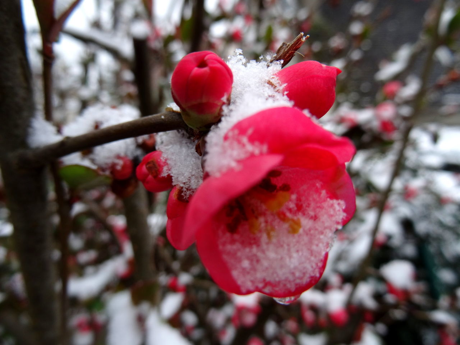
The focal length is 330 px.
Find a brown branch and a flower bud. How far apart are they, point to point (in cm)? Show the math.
Brown branch: pixel (98, 139), depth: about 5.8 cm
Flower bud: pixel (201, 88), depth: about 5.2 cm
Offset across the image: about 2.0 cm
Depth offset = 5.8 - 5.2 = 0.6 cm
Distance = sqrt(offset across the image^2 + depth offset^2) = sqrt(2.0^2 + 0.6^2) = 2.1 cm
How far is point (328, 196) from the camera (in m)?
0.058
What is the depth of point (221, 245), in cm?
5.5
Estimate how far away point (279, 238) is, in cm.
5.7
